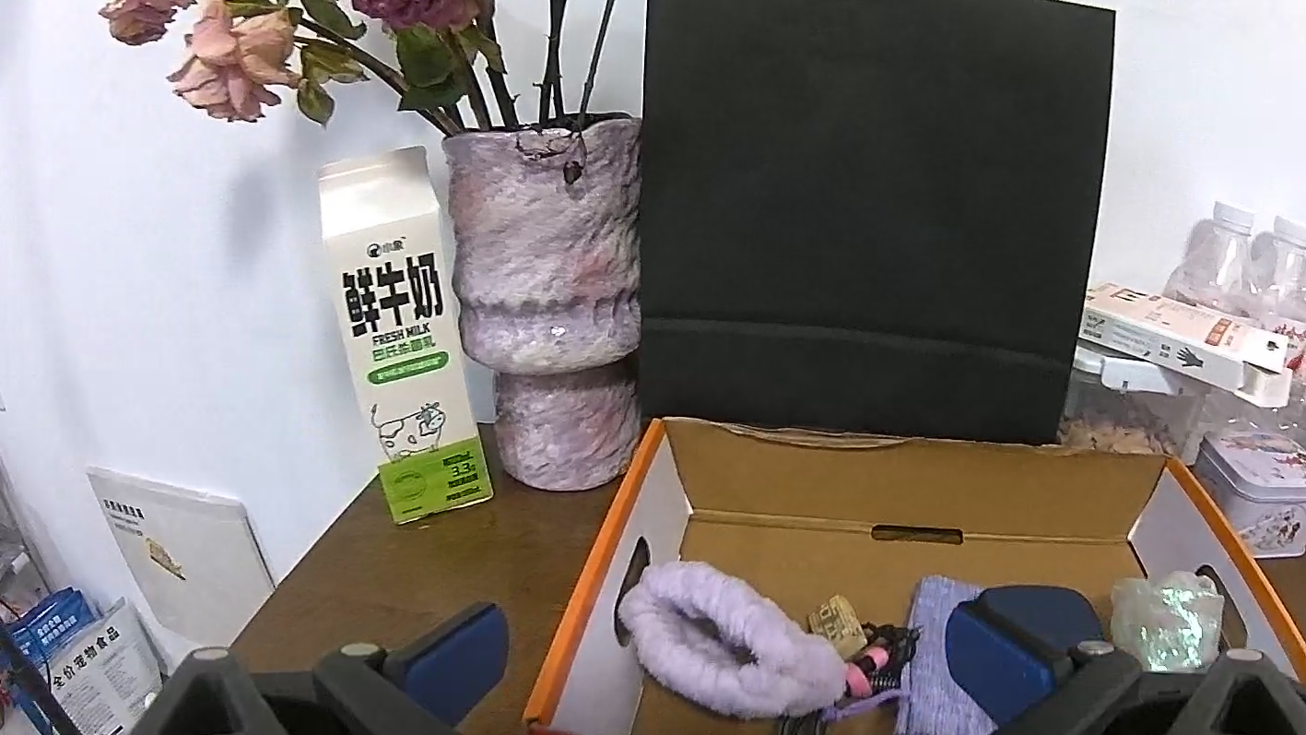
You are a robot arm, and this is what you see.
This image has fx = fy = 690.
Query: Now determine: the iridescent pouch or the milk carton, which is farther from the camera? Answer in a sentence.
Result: Of the pair the iridescent pouch and the milk carton, the one farther out is the milk carton.
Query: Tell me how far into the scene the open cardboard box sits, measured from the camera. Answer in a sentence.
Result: From the viewpoint of this photo, the open cardboard box is 28.1 centimeters away.
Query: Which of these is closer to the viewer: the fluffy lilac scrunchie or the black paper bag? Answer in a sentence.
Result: Comparing the fluffy lilac scrunchie and the black paper bag, the smaller distance from the camera belongs to the fluffy lilac scrunchie.
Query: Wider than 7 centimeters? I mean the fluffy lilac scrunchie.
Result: No
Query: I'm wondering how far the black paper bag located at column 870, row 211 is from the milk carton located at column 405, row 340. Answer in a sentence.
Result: The milk carton and the black paper bag are 27.2 centimeters apart.
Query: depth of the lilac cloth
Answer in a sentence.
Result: The camera sees the lilac cloth at a depth of 30.1 centimeters.
